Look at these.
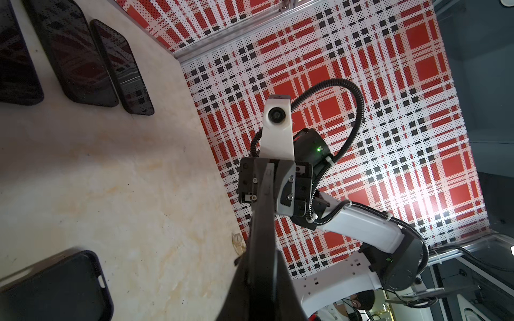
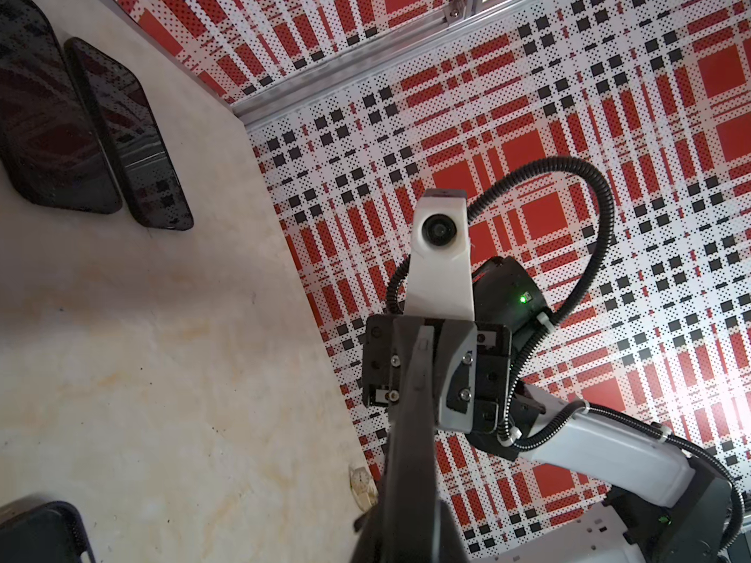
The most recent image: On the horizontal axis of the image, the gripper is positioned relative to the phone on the right.
